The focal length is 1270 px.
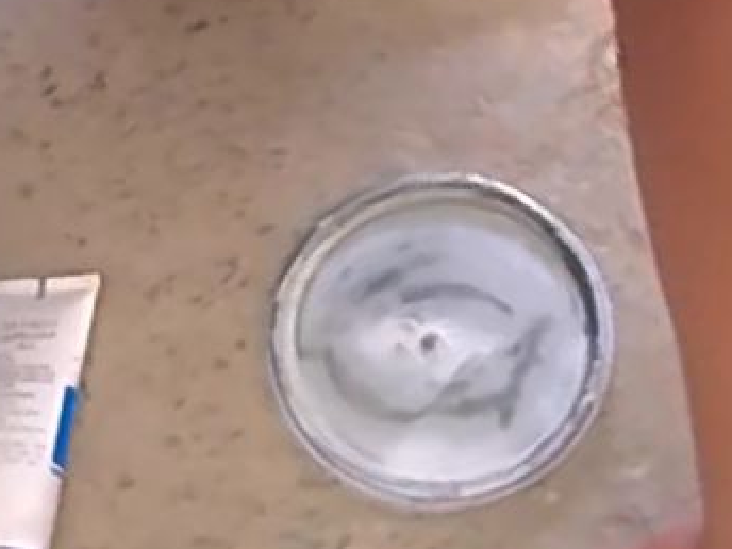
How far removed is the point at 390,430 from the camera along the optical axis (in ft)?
1.78

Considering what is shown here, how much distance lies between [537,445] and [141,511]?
0.555 feet

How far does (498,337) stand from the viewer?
1.809 feet

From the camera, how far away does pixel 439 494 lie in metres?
0.53

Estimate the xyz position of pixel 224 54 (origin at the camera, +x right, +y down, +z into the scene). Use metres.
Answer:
(-0.067, -0.105, 0.603)

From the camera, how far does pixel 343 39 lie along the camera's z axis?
60.3cm

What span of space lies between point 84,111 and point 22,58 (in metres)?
0.04

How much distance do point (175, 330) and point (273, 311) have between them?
45 millimetres

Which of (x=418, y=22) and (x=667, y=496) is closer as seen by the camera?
(x=667, y=496)

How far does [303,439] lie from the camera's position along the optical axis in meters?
0.54

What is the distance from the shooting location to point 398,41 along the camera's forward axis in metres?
0.60

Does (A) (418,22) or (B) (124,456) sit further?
(A) (418,22)

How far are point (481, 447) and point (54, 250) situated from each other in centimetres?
21.2

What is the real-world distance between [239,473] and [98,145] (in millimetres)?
169

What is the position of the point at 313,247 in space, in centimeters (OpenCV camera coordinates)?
(-2.3, -1.2, 56.2)

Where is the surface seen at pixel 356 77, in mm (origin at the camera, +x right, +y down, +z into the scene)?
(-5, -92, 596)

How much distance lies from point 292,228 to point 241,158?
4.4 centimetres

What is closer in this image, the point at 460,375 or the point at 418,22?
the point at 460,375

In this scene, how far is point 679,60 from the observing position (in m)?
0.23

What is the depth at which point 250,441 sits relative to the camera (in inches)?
21.42

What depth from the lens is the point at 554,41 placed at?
603mm
